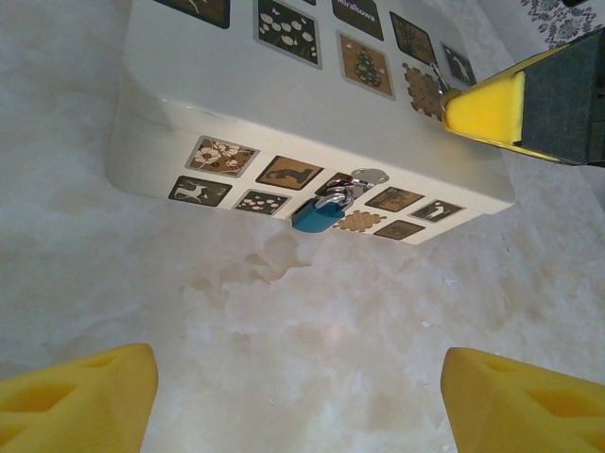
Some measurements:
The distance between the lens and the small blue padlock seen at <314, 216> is 9 inches.
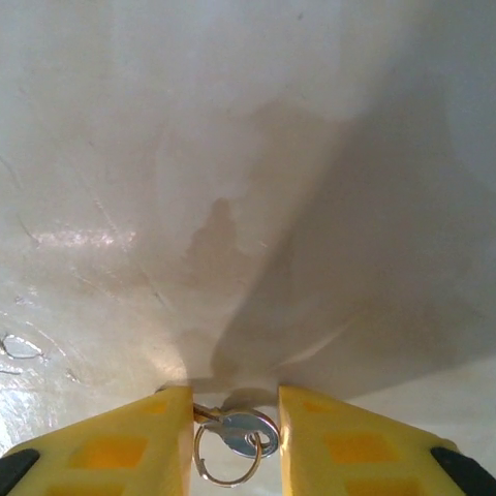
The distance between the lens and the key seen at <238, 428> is 4 inches.
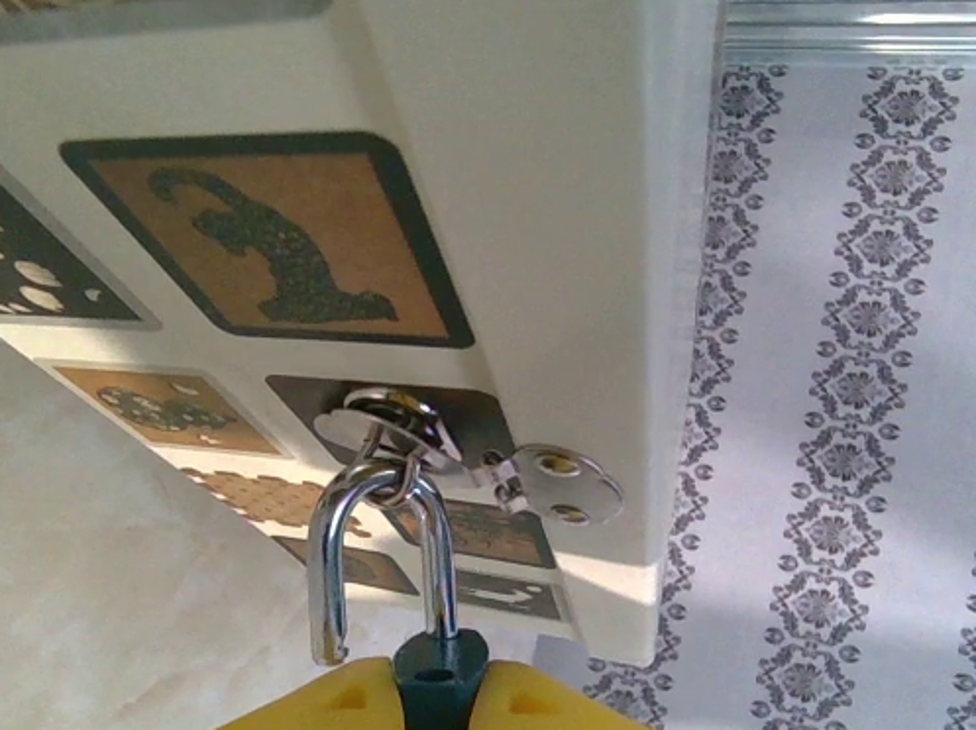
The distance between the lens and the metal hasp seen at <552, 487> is 3 inches.
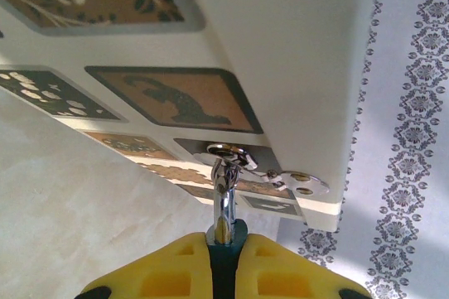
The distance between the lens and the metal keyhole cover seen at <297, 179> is 4 inches.
